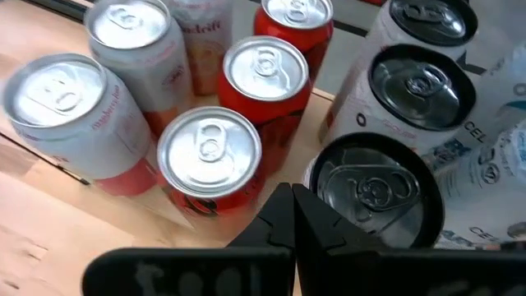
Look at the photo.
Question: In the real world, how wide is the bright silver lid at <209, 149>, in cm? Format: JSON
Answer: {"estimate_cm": 5}

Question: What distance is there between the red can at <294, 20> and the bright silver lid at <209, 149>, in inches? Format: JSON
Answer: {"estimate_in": 5}

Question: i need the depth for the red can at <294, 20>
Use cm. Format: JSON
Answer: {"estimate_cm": 19}

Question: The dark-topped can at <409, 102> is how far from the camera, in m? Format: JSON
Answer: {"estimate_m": 0.14}

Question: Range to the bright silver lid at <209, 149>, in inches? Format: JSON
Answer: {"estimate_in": 6}

